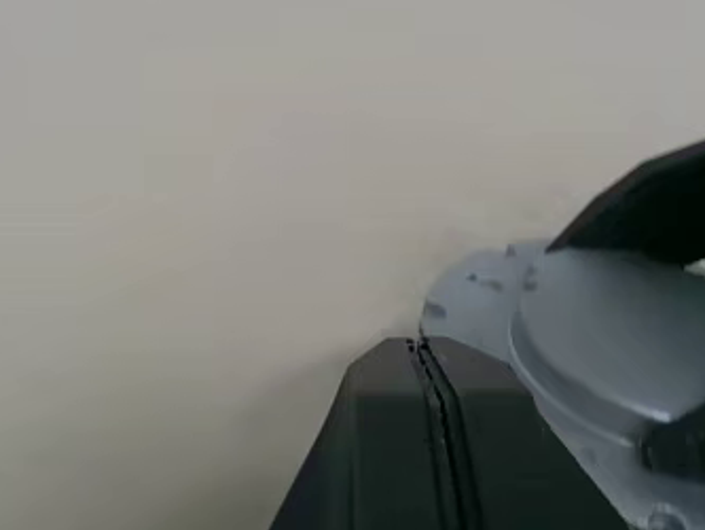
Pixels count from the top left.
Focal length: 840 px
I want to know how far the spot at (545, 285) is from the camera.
17.7 cm
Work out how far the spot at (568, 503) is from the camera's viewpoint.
6.5 cm
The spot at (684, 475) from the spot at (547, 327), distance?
3.9 cm
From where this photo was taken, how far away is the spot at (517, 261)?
19.2 cm
